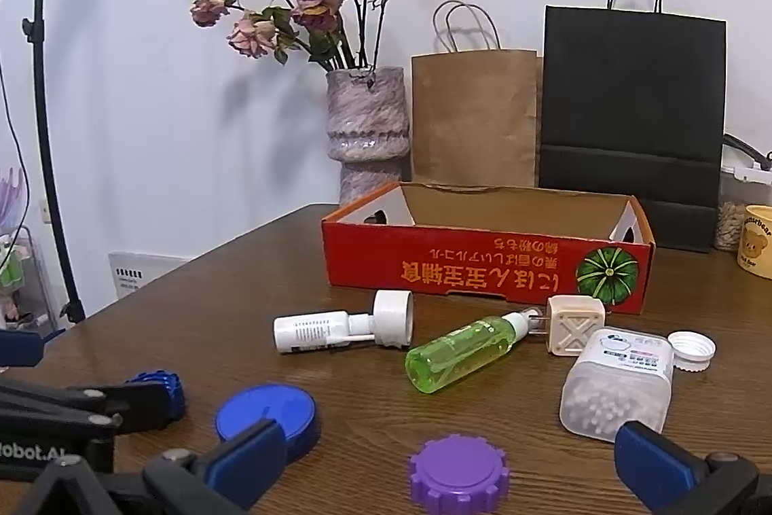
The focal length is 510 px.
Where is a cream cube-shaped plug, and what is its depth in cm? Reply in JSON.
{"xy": [575, 325], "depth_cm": 38.5}
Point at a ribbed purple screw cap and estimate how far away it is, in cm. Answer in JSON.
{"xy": [460, 475], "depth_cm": 25.1}
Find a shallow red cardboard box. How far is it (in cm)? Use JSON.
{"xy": [485, 267], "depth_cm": 48.2}
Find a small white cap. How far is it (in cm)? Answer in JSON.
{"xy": [692, 348], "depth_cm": 36.9}
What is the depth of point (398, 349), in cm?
41.0
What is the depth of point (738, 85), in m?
0.64
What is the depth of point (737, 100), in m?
0.65
